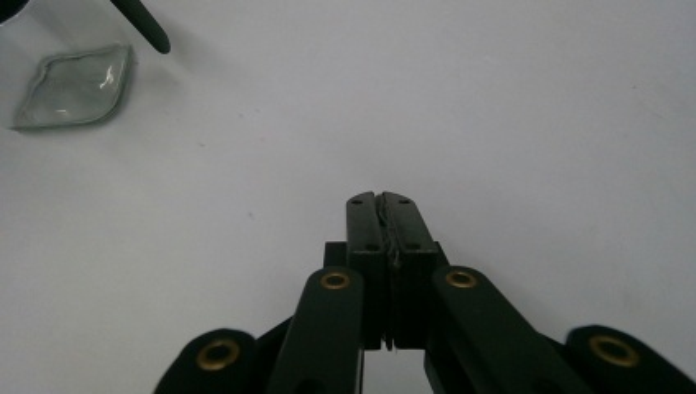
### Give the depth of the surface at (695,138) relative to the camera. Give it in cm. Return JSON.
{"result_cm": 17.6}

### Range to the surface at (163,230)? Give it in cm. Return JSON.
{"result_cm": 17.3}

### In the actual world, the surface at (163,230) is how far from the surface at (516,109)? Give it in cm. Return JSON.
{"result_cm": 19.2}

